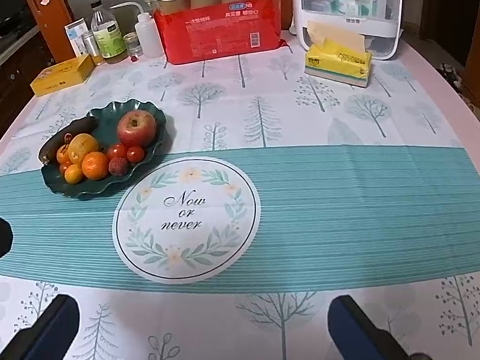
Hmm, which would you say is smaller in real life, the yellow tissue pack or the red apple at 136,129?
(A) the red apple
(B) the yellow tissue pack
(A)
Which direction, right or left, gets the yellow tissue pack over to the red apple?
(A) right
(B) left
(B)
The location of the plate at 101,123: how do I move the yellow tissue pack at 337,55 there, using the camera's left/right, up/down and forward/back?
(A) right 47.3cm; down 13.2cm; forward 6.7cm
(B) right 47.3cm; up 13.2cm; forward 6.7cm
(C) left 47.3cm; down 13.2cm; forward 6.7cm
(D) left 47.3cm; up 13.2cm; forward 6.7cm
(C)
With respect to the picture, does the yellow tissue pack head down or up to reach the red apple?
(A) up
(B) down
(B)
